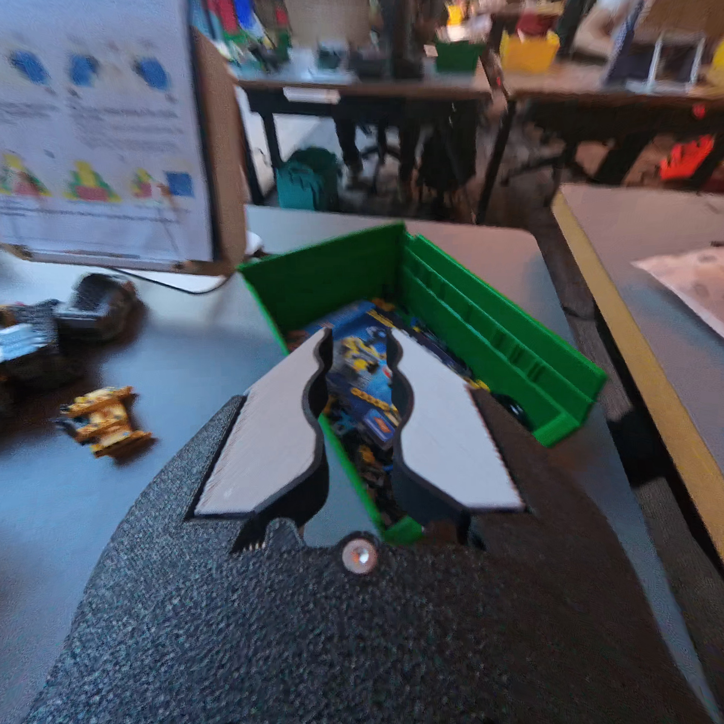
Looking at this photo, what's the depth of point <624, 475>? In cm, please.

29 centimetres

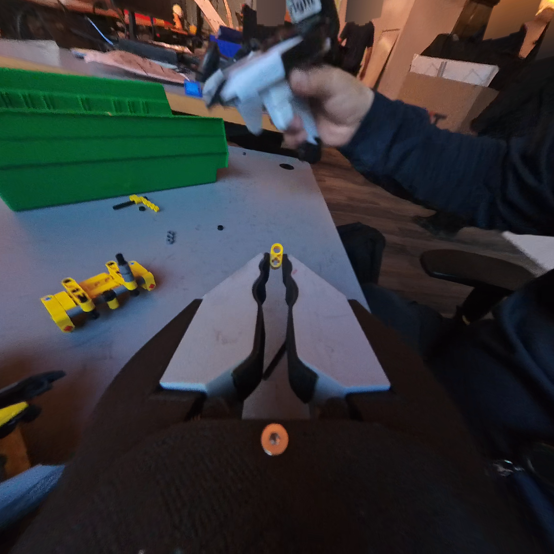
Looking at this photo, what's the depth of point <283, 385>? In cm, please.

19 centimetres

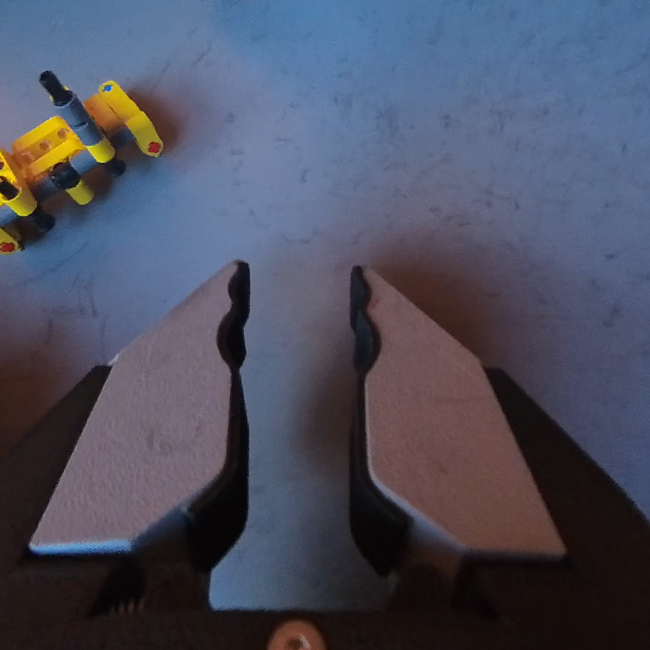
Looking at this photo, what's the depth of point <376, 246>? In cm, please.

18 centimetres

